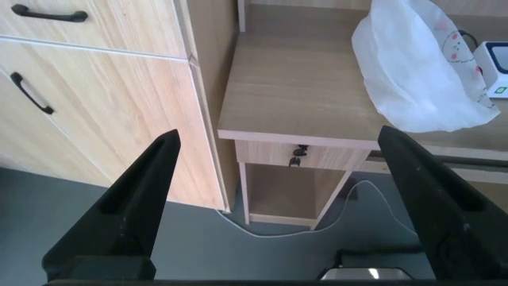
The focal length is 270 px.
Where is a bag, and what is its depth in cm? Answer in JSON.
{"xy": [413, 64], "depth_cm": 46.0}
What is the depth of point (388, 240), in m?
1.063
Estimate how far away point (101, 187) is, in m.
1.196
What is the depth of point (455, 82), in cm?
44.6
